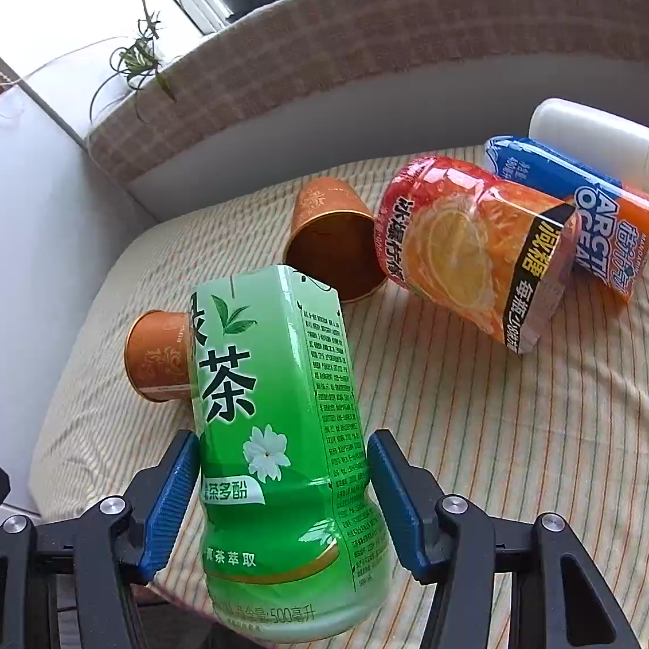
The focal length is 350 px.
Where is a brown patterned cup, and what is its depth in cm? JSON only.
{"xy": [158, 337], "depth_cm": 23.4}
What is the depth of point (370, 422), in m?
0.197
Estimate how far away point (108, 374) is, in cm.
36.9
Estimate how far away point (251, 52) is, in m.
0.322
